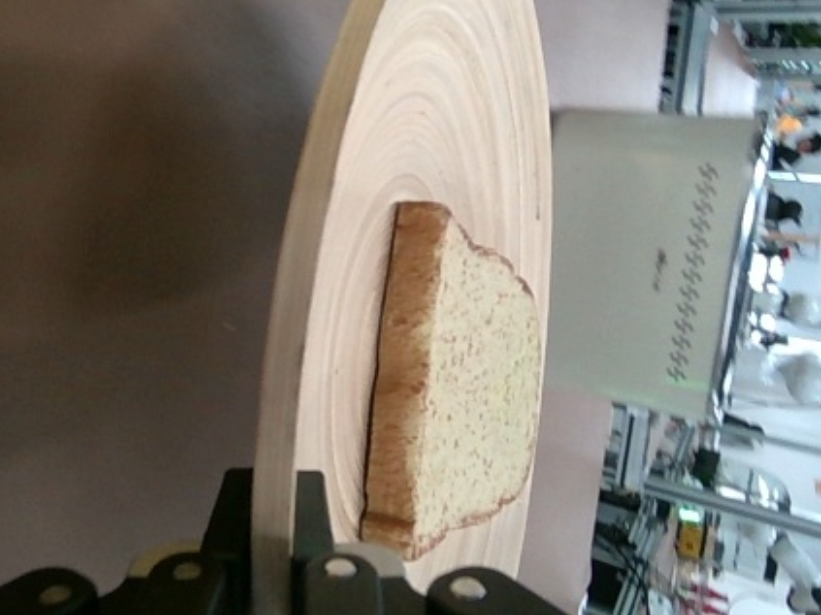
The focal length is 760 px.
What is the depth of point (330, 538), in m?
0.133
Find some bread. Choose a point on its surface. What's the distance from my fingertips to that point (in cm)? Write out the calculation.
Where the fingertips would meet: pixel (275, 542), depth: about 16.4 cm
Bread: pixel (457, 390), depth: about 25.1 cm
Ahead = object depth - fingertip depth = 25.1 - 16.4 = 8.7 cm
Right of the fingertips: about 5.5 cm
Down from the fingertips: about -1.8 cm
Straight-line distance = sqrt(ahead^2 + right^2 + down^2) = sqrt(8.7^2 + 5.5^2 + (-1.8)^2) = 10.4 cm
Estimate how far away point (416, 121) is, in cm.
23.0
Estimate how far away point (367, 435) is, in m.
0.238
